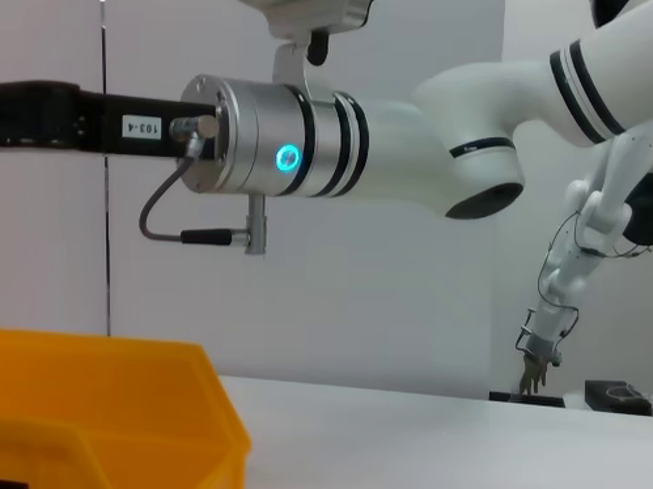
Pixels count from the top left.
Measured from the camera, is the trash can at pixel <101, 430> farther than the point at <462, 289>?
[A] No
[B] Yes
A
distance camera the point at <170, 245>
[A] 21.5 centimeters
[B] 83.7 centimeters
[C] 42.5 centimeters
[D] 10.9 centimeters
B
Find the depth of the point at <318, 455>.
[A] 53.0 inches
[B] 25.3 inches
B
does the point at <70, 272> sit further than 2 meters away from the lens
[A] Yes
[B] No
B
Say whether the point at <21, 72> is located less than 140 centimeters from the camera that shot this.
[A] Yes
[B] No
A
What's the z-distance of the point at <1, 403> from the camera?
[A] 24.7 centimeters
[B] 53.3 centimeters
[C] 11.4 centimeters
B
